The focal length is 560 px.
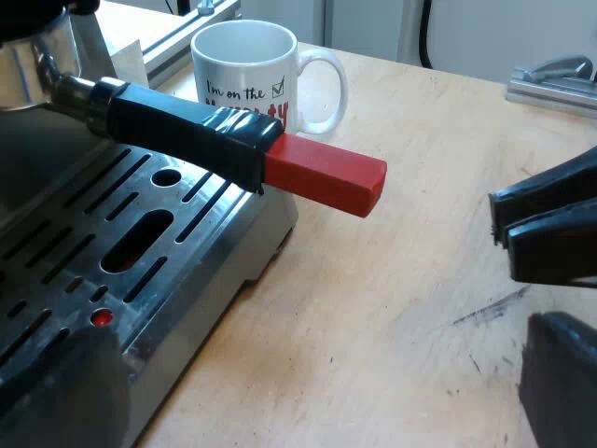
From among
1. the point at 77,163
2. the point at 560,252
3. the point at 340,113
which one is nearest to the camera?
the point at 560,252

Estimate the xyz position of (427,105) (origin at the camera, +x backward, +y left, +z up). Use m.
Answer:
(-0.559, -0.120, 0.131)

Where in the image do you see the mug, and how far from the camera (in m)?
[238, 79], 0.414 m

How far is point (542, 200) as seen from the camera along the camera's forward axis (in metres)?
0.204

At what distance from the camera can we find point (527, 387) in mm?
119

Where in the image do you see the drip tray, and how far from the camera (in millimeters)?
(140, 234), 336 millimeters

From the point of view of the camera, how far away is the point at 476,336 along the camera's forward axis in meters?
0.350

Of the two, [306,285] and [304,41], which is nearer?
[306,285]

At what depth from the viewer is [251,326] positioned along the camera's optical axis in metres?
0.352

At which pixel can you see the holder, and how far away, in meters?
(201, 131), 0.225 meters

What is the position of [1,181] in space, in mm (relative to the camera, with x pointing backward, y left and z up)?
(-322, 172, 32)

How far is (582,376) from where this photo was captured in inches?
3.85

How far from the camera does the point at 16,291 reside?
294 mm

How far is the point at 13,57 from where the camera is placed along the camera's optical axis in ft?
0.748

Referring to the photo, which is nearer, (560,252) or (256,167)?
(560,252)

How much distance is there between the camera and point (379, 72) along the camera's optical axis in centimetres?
60.9

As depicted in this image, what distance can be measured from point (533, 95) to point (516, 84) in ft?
0.064

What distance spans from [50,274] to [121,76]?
21.8 centimetres

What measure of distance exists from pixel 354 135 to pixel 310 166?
0.308 metres

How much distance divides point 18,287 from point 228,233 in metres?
0.113
